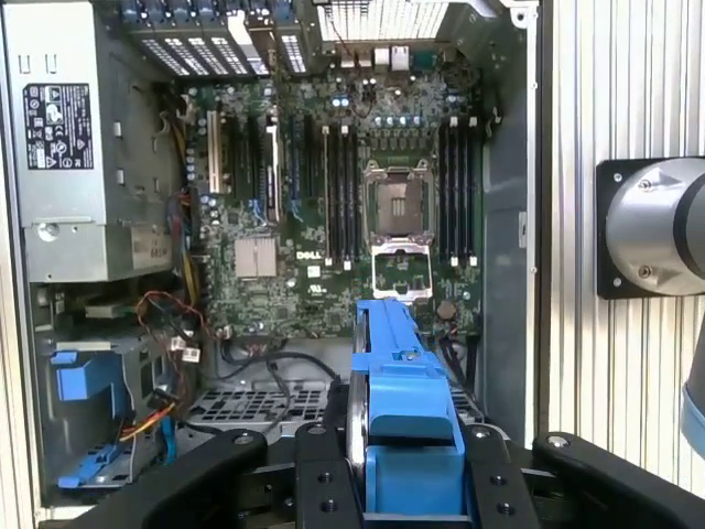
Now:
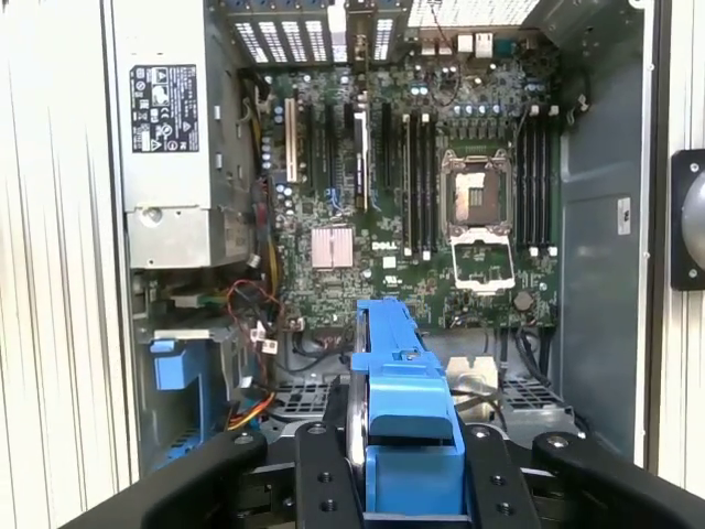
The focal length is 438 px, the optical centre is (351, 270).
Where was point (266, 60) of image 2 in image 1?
[186, 72]
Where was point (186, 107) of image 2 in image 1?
[80, 125]
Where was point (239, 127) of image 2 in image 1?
[156, 140]
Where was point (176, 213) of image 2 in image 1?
[73, 228]
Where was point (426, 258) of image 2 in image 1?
[347, 268]
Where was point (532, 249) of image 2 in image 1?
[453, 259]
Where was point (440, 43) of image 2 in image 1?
[359, 55]
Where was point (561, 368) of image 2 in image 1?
[484, 376]
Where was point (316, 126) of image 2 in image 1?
[240, 137]
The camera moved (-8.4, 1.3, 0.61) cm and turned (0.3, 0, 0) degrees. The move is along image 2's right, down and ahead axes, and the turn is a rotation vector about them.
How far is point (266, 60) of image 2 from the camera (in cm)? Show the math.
In image 1: (186, 72)
Lens distortion: small
Corrected for the turn = (186, 72) rotated by (-0.3, 0, 0) degrees = (186, 75)
Shift in x = 186 − 266 = -80 px
Pixels from centre = 186 − 351 = -165 px
Depth = (focal length × move right − pixels from centre × move ahead) / shift = (438 × (-8.4) − (-165) × 0.61) / (-80) = (-3679.2 − (-100.65)) / (-80) = -3578.55 / (-80) = 44.7 cm
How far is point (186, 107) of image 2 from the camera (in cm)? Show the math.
In image 1: (80, 125)
Lens distortion: small
Corrected for the turn = (80, 125) rotated by (-0.3, 0, 0) degrees = (80, 128)
Shift in x = 80 − 186 = -106 px
Pixels from centre = 80 − 351 = -271 px
Depth = (focal length × move right − pixels from centre × move ahead) / shift = (438 × (-8.4) − (-271) × 0.61) / (-106) = (-3679.2 − (-165.31)) / (-106) = -3513.89 / (-106) = 33.1 cm
